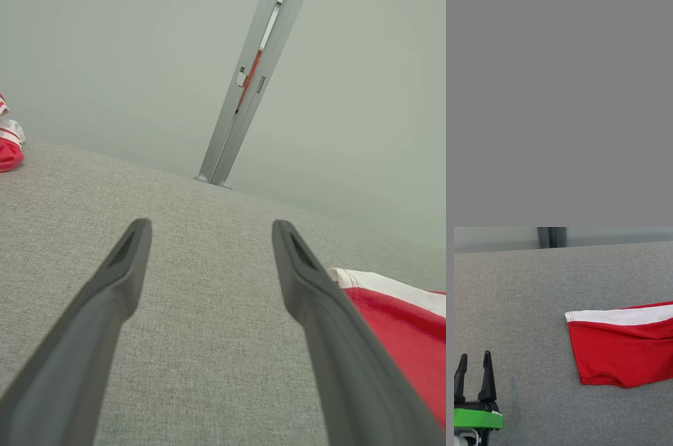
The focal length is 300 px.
Relative to the camera, the spot at pixel x=172, y=396 sits at a depth of 7.0 inches.
The segment joining the metal post @ x=245, y=94 and the spot at pixel x=66, y=188 has a length of 19.0 inches.
Along the camera's viewing axis, the metal post @ x=245, y=94 is 25.8 inches out.
The spot at pixel x=356, y=63 is farther from the camera than the spot at pixel x=218, y=398 by 17.9 inches.
